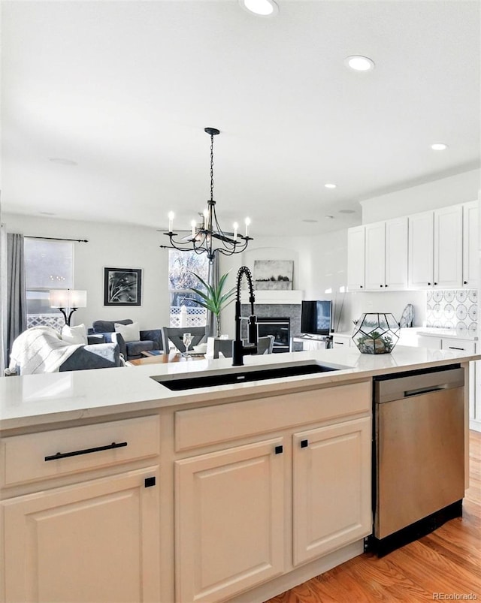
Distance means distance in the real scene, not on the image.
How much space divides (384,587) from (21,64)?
3243mm

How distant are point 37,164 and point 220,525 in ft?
13.0

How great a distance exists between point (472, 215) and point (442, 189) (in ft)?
2.05

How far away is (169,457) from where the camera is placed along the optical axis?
4.56 ft

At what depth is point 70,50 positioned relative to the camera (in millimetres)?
2148

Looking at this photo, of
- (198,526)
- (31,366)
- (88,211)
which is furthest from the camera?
(88,211)

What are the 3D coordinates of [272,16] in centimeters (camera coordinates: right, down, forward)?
(15, -133, 186)

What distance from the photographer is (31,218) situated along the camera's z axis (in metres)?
6.66

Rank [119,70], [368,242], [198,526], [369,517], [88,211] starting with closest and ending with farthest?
[198,526] < [369,517] < [119,70] < [368,242] < [88,211]

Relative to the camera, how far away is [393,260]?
470 centimetres

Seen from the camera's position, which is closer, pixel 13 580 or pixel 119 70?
pixel 13 580

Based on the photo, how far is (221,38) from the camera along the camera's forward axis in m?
2.03

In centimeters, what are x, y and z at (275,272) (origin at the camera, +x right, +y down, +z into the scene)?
(73, -61, 840)

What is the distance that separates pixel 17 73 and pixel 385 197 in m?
4.09

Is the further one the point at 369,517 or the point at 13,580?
the point at 369,517

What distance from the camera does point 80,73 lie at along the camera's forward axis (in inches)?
92.7

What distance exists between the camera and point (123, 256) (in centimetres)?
741

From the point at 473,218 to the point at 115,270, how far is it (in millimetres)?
5712

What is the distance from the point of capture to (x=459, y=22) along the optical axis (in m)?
1.89

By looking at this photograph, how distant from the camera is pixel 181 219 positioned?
21.7ft

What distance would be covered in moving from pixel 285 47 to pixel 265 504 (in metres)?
2.20

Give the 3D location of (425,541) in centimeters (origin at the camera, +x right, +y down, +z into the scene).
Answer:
(96, 125, 208)
